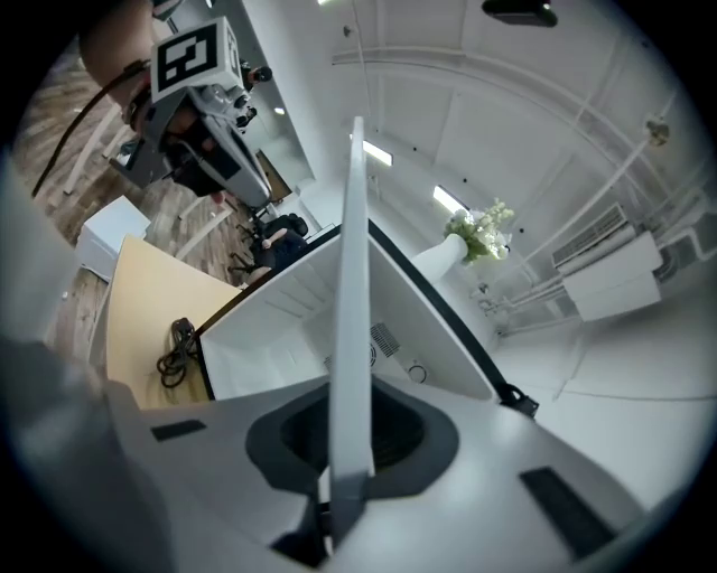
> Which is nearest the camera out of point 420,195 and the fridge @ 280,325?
fridge @ 280,325
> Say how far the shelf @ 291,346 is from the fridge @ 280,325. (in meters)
0.08
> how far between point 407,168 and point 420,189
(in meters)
0.45
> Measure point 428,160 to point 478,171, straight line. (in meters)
0.92
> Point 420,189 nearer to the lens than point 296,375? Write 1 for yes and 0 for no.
0
